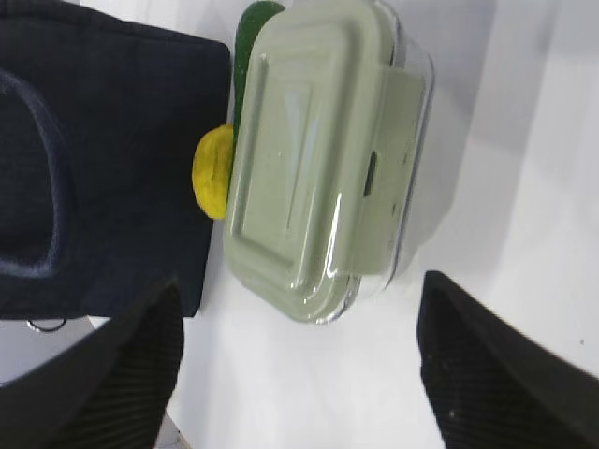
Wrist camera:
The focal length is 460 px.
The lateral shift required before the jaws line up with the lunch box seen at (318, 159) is 0.011 m right.
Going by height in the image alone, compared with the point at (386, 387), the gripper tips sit higher.
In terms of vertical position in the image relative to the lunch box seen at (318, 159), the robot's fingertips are further down.
